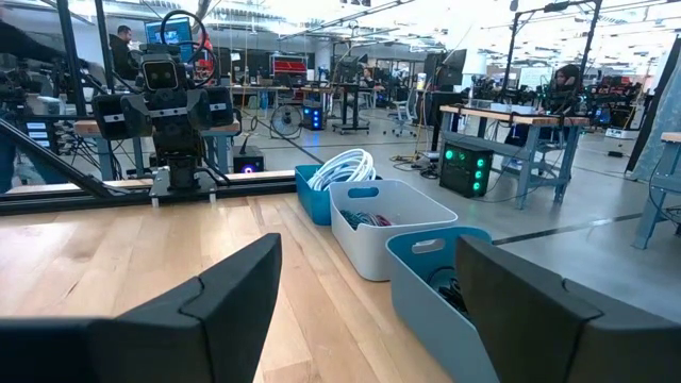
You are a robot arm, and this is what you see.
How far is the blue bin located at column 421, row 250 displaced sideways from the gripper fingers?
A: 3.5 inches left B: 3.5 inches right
B

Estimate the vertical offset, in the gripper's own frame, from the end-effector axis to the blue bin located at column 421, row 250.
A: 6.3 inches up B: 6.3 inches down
B

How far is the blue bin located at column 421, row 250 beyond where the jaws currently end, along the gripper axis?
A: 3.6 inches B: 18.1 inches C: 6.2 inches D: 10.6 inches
D

